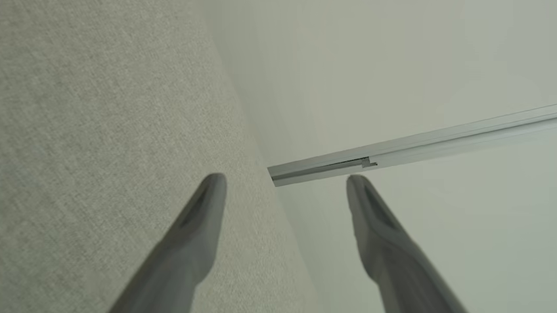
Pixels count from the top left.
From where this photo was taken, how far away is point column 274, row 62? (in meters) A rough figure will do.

It's 0.67 meters away.

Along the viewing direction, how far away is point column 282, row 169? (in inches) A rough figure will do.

It's about 31 inches away.

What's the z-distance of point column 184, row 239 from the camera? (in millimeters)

Around 78 millimeters.

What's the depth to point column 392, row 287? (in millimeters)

About 69 millimeters from the camera.

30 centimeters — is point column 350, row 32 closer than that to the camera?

No.

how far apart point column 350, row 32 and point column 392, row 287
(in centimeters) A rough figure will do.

That's roughly 62 centimeters.

